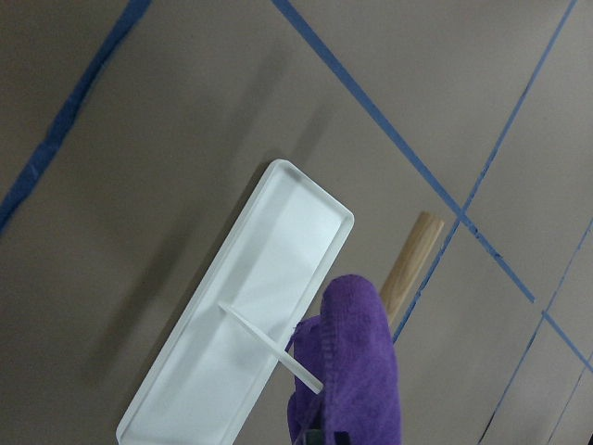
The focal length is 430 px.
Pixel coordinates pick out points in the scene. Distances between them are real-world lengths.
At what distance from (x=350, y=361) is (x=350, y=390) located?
1.2cm

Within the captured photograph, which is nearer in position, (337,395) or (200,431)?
(337,395)

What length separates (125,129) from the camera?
26.2 cm

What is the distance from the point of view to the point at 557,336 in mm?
846

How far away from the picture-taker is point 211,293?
329mm

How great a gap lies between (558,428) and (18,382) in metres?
1.19

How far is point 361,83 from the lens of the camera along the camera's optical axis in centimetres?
36.6

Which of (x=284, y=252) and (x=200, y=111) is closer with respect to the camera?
(x=200, y=111)

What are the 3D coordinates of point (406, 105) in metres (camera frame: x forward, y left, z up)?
(0.407, -0.103, 0.113)

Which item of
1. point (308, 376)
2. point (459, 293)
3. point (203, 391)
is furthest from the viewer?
point (459, 293)

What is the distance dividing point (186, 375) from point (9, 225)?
0.17m

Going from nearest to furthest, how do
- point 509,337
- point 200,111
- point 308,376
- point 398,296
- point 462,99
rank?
point 308,376 < point 398,296 < point 200,111 < point 462,99 < point 509,337

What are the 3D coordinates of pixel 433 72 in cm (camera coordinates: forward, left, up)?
(41.7, -13.2, 14.7)

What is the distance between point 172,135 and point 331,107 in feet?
0.45

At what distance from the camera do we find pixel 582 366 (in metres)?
1.02

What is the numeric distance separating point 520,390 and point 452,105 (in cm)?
61.5

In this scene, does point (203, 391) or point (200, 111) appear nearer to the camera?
point (200, 111)

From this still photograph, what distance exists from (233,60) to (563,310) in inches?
32.32

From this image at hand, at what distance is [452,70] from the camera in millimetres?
434

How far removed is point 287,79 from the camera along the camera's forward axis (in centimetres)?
32.2

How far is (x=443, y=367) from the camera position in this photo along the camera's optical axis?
593mm

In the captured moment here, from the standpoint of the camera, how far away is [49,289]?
26.1cm

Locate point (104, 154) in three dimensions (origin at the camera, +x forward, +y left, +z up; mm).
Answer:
(259, 116, 42)
